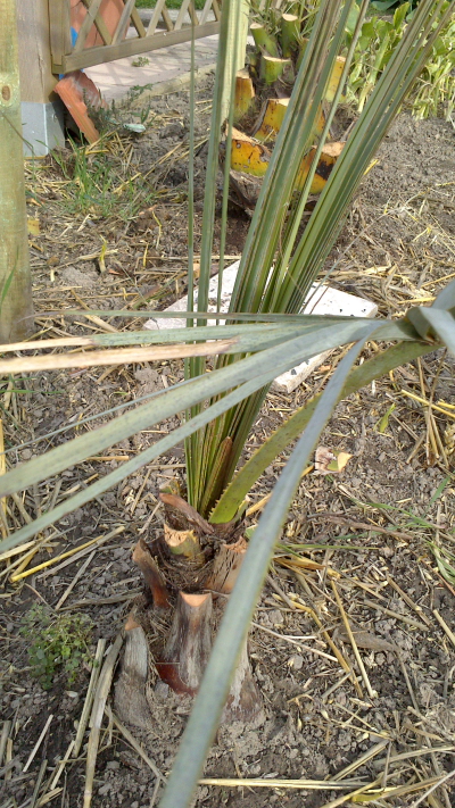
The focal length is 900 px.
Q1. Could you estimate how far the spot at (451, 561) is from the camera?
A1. Around 127.1 cm.

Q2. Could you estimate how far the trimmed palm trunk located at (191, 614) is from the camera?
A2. Around 95.9 cm.

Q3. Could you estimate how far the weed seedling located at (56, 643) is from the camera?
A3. Around 105.6 cm.

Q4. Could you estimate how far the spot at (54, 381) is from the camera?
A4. Around 148.5 cm.

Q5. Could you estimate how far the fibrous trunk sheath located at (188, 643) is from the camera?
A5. Around 98.7 cm.

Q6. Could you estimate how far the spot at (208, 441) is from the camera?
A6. Around 90.0 cm.

